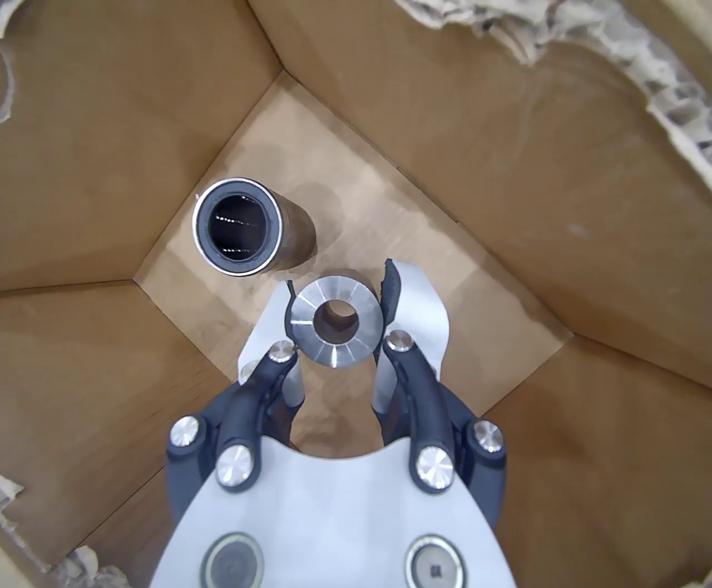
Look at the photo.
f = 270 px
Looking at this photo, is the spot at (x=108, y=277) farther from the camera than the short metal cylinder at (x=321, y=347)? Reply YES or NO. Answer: YES
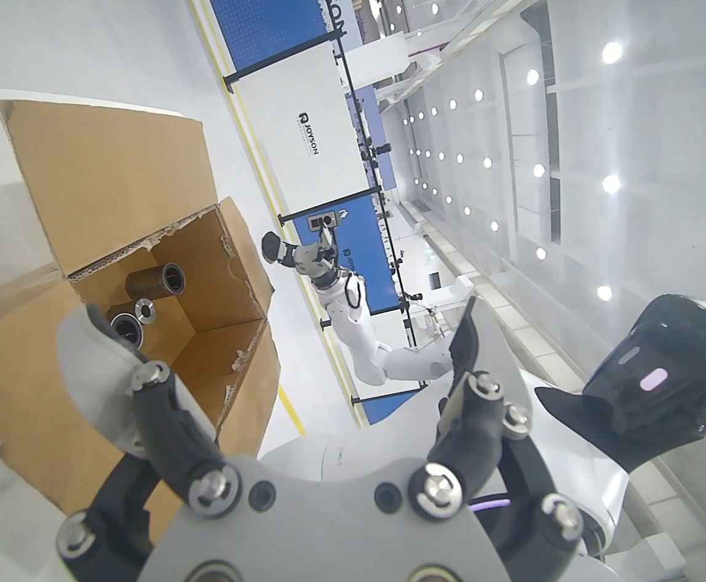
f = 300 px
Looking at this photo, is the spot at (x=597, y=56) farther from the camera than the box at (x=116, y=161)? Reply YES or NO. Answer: YES
